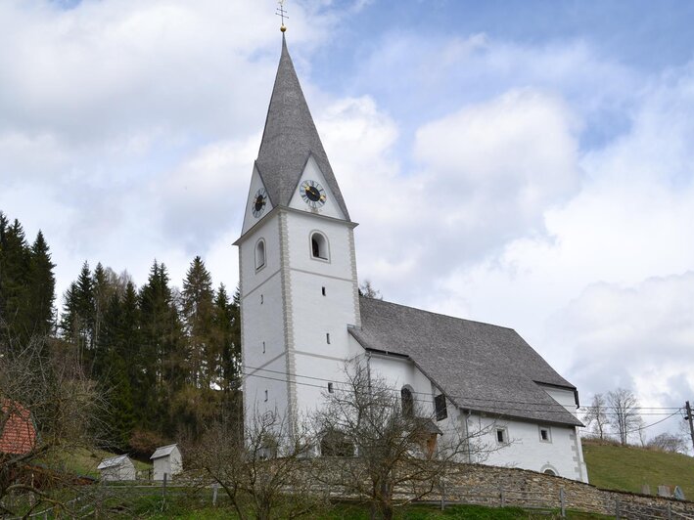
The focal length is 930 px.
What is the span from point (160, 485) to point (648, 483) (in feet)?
103

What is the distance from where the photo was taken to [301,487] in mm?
26597

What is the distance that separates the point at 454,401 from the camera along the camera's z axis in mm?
40304

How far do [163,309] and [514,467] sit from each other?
103 feet

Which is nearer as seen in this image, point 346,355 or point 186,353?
point 346,355

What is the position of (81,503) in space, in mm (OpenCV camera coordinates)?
(-6968, 6415, 24283)

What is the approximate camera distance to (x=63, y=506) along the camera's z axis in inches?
597

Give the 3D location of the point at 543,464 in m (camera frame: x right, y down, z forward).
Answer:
(8.88, 9.26, 41.98)

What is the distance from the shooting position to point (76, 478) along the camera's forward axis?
2011 cm

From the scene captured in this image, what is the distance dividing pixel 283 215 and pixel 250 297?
14.8ft

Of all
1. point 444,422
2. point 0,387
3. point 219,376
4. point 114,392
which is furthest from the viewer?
point 219,376

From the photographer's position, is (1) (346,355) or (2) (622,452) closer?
(1) (346,355)

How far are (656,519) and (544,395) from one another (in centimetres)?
1221

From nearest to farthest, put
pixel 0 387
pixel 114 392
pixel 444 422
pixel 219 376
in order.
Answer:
pixel 0 387, pixel 444 422, pixel 114 392, pixel 219 376

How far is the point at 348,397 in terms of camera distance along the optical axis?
34.6 metres

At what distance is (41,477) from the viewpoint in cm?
2124

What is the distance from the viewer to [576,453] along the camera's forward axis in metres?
43.5

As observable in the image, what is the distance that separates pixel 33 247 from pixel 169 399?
1878 cm

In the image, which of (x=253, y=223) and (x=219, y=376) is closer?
(x=253, y=223)

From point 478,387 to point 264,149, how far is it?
1622 cm

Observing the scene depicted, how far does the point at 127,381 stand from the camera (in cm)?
5327

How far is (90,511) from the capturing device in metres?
22.1

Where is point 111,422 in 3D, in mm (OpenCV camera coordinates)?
(-12440, 8595, 48771)
